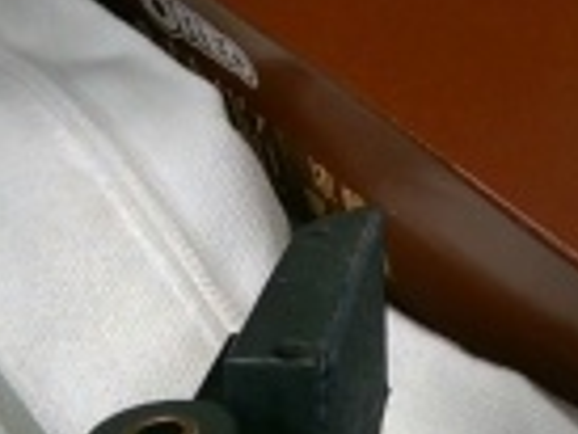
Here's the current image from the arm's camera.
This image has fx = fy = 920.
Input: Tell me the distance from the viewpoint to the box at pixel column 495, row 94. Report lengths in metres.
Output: Depth: 0.132 m.
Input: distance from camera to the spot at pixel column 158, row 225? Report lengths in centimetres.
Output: Depth: 15.4 cm.
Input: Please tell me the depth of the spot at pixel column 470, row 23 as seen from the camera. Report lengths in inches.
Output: 5.6 in or so.
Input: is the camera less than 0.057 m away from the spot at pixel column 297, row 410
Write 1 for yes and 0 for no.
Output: 0
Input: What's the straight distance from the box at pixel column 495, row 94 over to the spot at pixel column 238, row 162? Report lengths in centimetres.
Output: Best guess: 5.0 cm.
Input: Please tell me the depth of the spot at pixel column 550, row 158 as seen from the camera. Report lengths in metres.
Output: The depth is 0.123 m.
